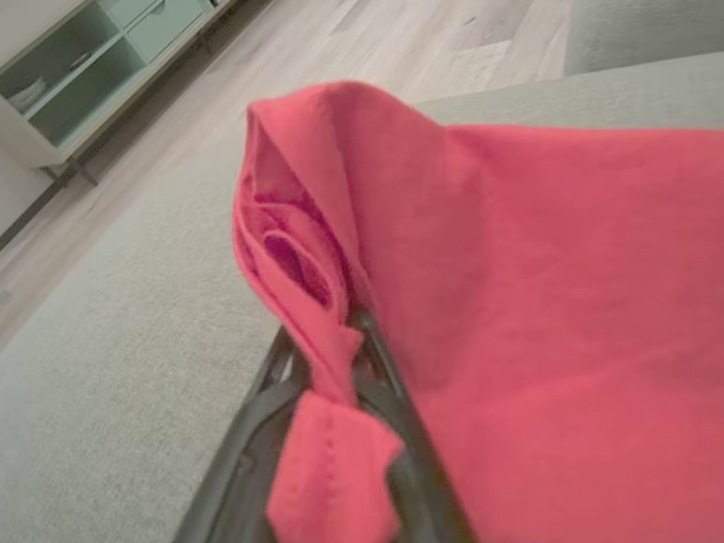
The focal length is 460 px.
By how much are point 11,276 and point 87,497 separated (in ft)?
5.771

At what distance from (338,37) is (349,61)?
9.64 inches

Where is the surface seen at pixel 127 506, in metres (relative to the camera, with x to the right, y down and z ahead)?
(-0.101, 0.102, 0.187)

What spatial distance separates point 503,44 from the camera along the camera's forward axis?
107.7cm

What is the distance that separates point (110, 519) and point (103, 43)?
2.101m

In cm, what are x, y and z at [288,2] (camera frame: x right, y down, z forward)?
(-34.9, -128.3, 220.0)

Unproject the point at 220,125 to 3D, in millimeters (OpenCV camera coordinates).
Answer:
(-482, -497, 1553)

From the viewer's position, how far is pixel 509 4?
1.188 m

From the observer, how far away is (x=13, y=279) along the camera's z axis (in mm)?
1526

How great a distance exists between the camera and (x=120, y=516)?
0.186 metres

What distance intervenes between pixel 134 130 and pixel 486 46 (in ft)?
5.192

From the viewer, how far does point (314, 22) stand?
5.986ft

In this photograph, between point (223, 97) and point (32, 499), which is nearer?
point (32, 499)

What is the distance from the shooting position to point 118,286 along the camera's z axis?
1.089 feet

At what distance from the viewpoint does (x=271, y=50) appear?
1.837 meters

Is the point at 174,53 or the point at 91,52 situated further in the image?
the point at 174,53

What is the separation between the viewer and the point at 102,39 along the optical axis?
5.922ft

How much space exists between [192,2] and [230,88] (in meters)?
0.581

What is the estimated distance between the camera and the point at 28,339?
35.5 cm

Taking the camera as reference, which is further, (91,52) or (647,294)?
(91,52)

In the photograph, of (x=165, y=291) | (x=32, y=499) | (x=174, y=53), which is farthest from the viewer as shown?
(x=174, y=53)

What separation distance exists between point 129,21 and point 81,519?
2.102 m

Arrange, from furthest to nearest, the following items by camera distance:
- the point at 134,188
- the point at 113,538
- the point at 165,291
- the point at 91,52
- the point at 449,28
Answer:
the point at 91,52, the point at 134,188, the point at 449,28, the point at 165,291, the point at 113,538
